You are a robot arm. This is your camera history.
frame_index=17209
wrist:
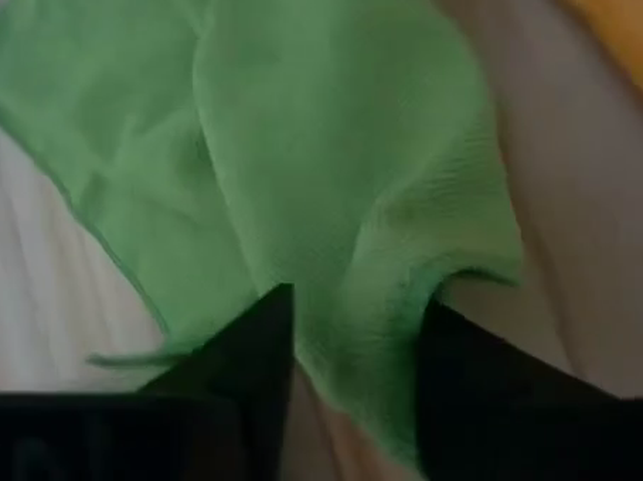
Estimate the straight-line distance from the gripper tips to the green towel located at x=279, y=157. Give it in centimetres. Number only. 5.2
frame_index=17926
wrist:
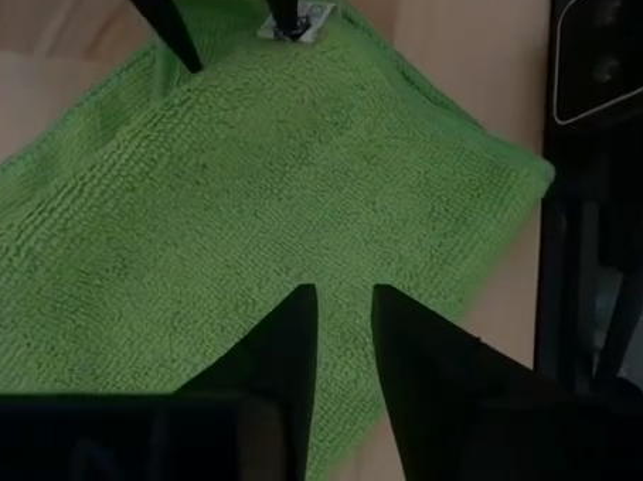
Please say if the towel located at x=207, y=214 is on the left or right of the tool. left
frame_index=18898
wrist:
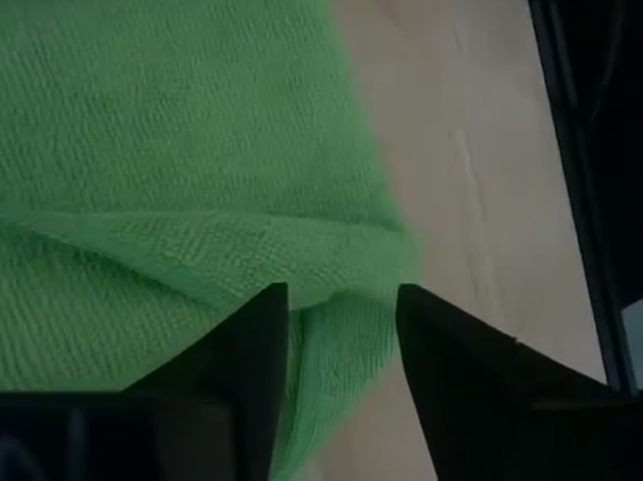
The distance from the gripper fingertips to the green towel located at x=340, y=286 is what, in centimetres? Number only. 3.8
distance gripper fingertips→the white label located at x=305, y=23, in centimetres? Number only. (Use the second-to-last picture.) 11.4
